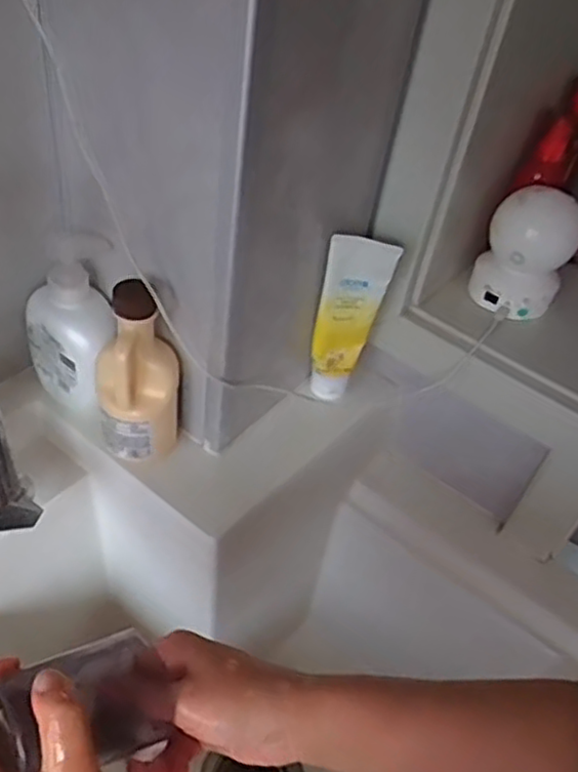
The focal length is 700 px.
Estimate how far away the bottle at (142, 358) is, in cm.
59.3
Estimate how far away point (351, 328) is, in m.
0.649
